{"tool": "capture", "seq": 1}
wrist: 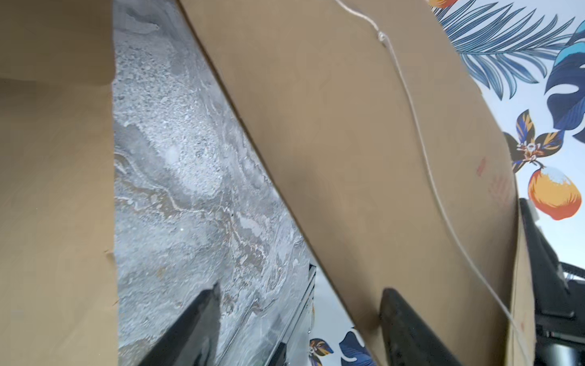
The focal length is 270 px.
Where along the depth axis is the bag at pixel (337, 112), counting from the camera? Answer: 0.119 m
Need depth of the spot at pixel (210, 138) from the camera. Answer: 0.215 m
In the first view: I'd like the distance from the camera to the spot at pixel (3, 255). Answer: 0.109 m
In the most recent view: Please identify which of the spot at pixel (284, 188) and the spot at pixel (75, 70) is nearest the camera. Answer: the spot at pixel (284, 188)
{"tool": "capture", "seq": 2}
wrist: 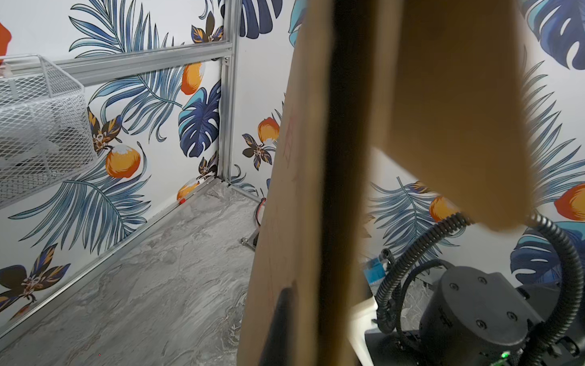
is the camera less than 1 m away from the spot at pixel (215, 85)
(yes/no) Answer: yes
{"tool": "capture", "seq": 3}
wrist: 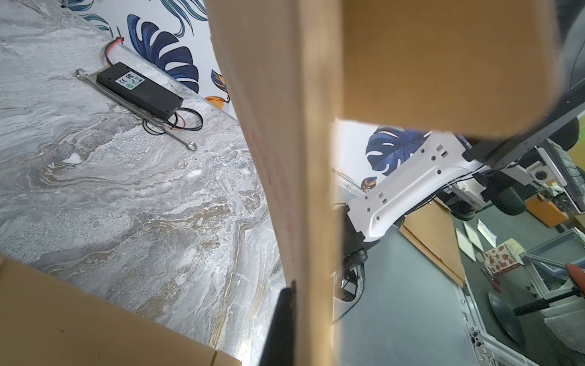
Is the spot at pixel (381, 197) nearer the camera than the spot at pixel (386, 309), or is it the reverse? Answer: the spot at pixel (381, 197)
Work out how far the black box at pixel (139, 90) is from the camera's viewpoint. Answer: 0.525 m
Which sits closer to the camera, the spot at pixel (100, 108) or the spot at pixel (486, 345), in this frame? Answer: the spot at pixel (100, 108)
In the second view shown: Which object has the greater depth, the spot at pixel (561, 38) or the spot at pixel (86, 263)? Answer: the spot at pixel (86, 263)
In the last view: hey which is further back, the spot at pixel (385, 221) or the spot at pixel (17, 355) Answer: the spot at pixel (385, 221)
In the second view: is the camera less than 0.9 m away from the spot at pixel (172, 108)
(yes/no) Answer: yes
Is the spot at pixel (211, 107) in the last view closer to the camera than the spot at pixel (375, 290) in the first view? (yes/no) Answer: no
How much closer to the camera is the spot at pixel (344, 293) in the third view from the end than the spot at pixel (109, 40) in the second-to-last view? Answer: 0.360 m
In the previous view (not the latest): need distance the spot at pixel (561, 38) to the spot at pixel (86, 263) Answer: 1.003 m
